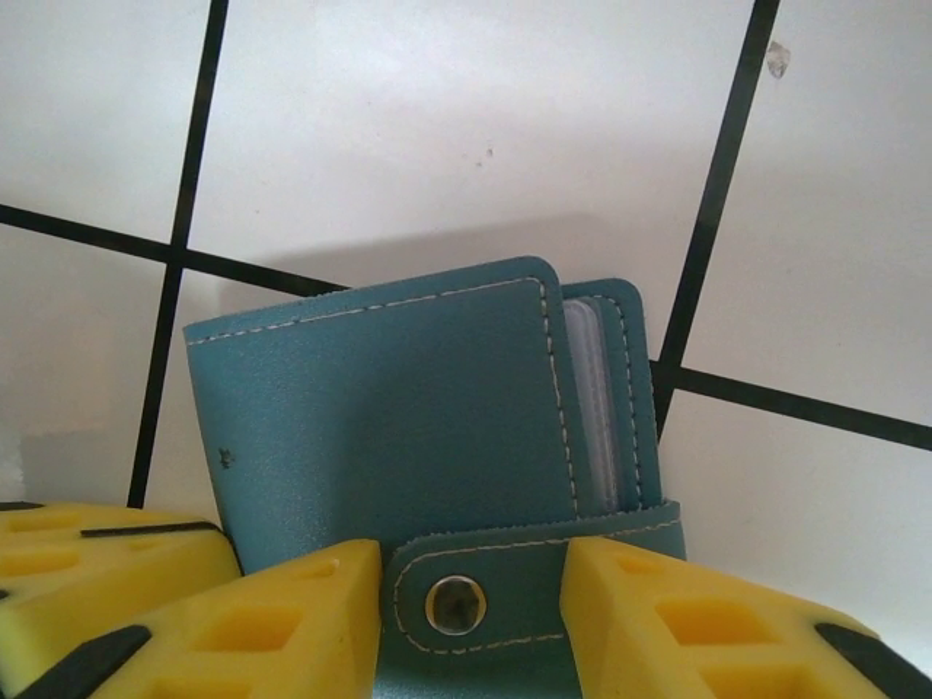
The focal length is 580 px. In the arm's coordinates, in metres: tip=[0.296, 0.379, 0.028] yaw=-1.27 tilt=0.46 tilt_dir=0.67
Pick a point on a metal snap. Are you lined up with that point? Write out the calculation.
Metal snap: pixel (455, 603)
Going straight down, the gripper lands at: (478, 568)
Gap right in the picture ≈ -0.003 m
Gap up in the picture ≈ -0.005 m
Picture right, in the arm's axes = (cos(yaw), sin(yaw)) = (cos(-1.27), sin(-1.27)) = (0.296, -0.955)
Picture up, in the arm's axes = (-sin(yaw), cos(yaw)) = (0.955, 0.296)
Move = gap right * picture right + gap up * picture up = -0.003 * (0.296, -0.955) + (-0.005) * (0.955, 0.296) = (-0.006, 0.001) m
New position = tip + move = (0.296, 0.379) + (-0.006, 0.001) = (0.290, 0.380) m
Length of the move = sqrt((-0.006)^2 + 0.001^2) = 0.006 m
Lined up (within 0.02 m)? 0.006 < 0.02, so yes
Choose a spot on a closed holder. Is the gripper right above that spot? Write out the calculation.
Closed holder: pixel (395, 423)
Going straight down, the gripper lands at: (478, 568)
Gap right in the picture ≈ -0.013 m
Gap up in the picture ≈ 0.024 m
Picture right, in the arm's axes = (cos(yaw), sin(yaw)) = (cos(-1.27), sin(-1.27)) = (0.296, -0.955)
Picture up, in the arm's axes = (-sin(yaw), cos(yaw)) = (0.955, 0.296)
Move = gap right * picture right + gap up * picture up = -0.013 * (0.296, -0.955) + 0.024 * (0.955, 0.296) = (0.019, 0.020) m
New position = tip + move = (0.296, 0.379) + (0.019, 0.020) = (0.315, 0.399) m
Length of the move = sqrt(0.019^2 + 0.020^2) = 0.028 m
Lined up (within 0.02 m)? 0.028 >= 0.02, so no
